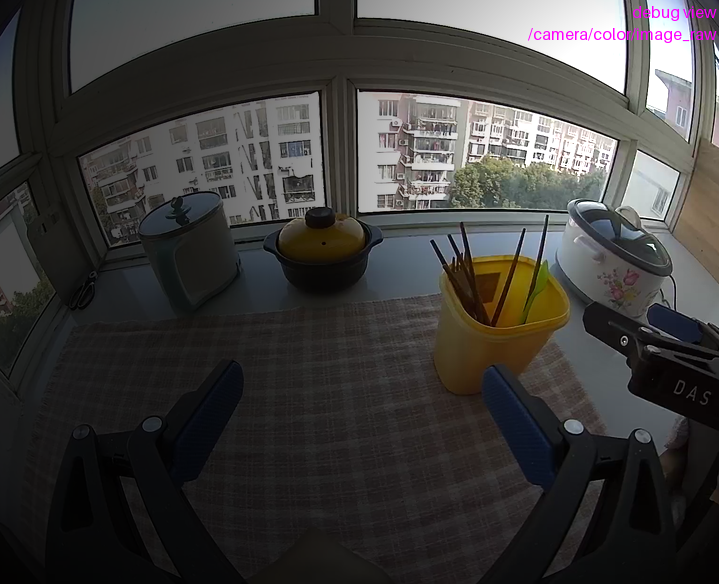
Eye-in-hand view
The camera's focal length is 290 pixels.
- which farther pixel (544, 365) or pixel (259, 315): pixel (259, 315)
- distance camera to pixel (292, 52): 13.9 inches
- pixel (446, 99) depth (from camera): 19.2 inches
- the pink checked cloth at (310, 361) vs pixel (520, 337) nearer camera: pixel (520, 337)
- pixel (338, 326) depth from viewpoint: 16.9 inches
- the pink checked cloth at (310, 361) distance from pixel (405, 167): 17.7 inches
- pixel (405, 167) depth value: 23.2 inches
